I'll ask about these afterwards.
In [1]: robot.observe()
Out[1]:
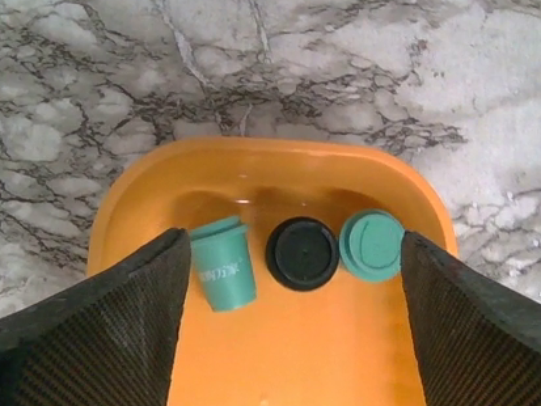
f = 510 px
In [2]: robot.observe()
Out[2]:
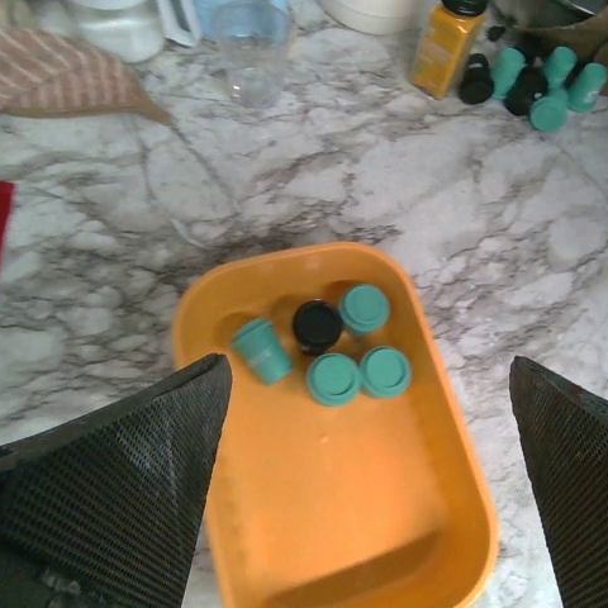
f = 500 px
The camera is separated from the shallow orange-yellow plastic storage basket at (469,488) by 31.5 centimeters.
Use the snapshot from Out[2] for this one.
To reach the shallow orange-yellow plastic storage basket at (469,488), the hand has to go right.
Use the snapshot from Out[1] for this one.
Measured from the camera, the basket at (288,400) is 26.9 centimeters away.
